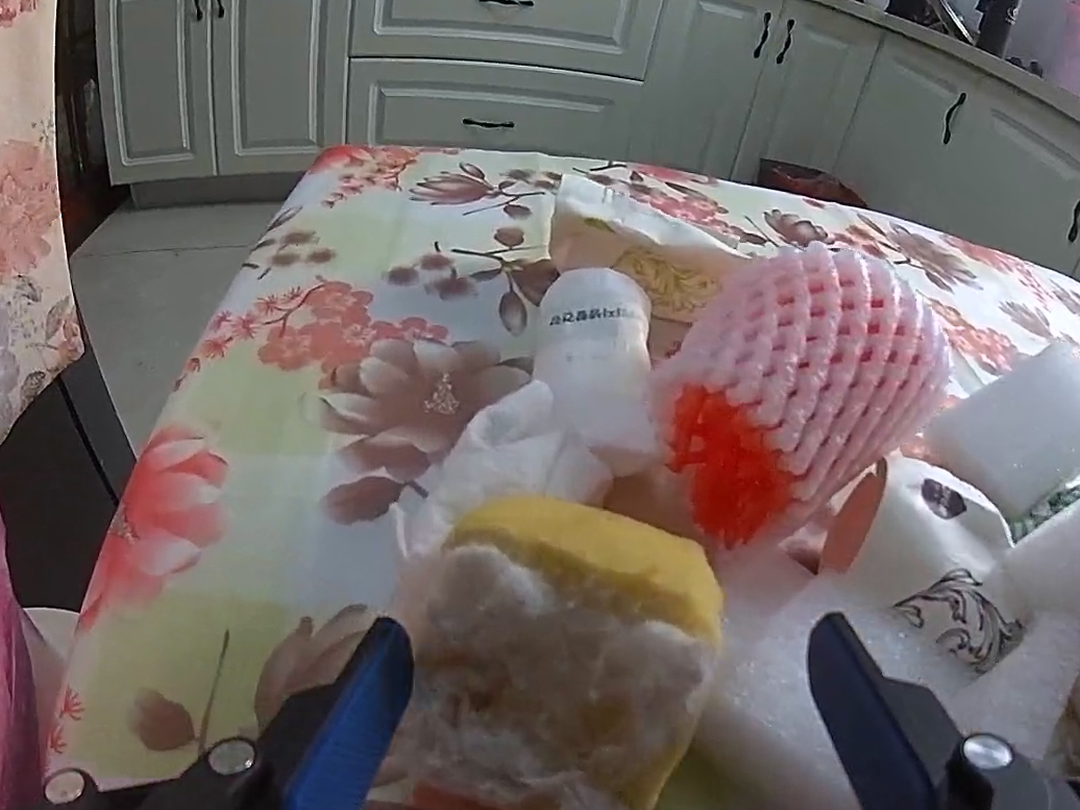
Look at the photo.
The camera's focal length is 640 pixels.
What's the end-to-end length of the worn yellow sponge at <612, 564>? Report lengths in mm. 51 mm.
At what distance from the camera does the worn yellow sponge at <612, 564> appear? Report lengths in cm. 11.4 cm.
